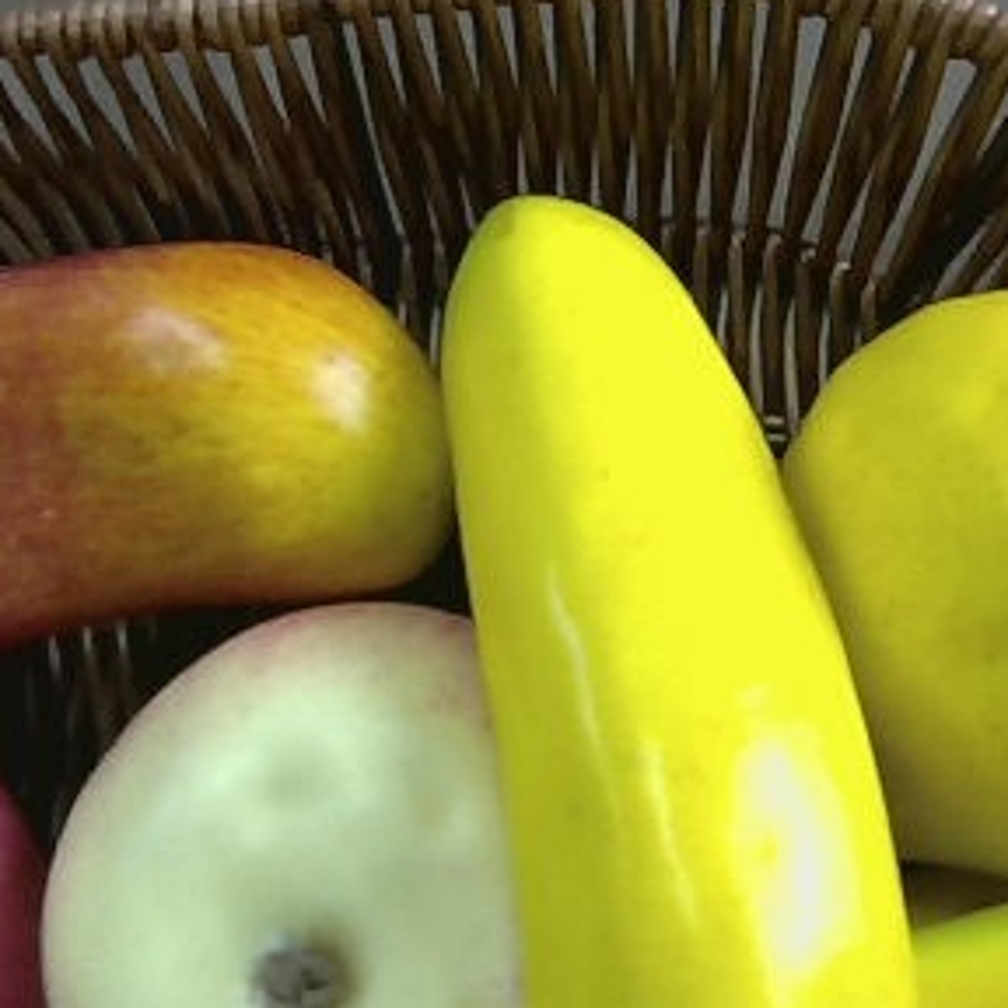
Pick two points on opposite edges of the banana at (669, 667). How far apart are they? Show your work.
Actual size: about 4.1 cm
Endpoints: (489, 689), (840, 648)
Size in pixels = sqrt((840 - 489)^2 + (689 - 648)^2) = 353 px
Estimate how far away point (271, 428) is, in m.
0.22
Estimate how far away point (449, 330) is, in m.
0.23
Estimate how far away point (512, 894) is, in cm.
18.7
